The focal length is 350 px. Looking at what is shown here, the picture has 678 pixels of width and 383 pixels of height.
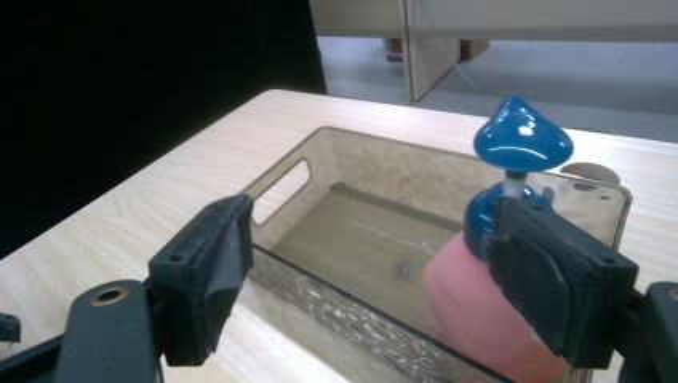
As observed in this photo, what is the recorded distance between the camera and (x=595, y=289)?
6.4 centimetres

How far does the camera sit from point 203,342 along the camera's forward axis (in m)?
0.07

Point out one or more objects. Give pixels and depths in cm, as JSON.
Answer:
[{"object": "bin", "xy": [352, 158], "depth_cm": 36.9}, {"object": "bottle", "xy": [472, 310], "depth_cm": 16.0}]

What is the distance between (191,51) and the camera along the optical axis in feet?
3.82

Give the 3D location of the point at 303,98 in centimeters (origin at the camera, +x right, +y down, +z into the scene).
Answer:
(-6.2, -17.0, 62.1)

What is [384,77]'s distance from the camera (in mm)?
2346

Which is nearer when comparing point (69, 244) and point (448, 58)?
point (69, 244)

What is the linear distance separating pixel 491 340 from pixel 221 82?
4.402 feet

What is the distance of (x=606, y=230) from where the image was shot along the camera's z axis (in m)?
0.24

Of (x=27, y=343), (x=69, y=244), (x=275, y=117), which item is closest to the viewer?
(x=27, y=343)

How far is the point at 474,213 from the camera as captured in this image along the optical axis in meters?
0.15

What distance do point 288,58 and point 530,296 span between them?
62.16 inches

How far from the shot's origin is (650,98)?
161.3 centimetres

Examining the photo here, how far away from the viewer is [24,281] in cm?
39.0

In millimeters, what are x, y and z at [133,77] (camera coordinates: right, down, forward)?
(-603, -341, 1017)

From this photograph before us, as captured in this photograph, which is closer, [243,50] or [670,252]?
[670,252]

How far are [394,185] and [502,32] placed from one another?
1521mm

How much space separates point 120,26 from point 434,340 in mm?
1150
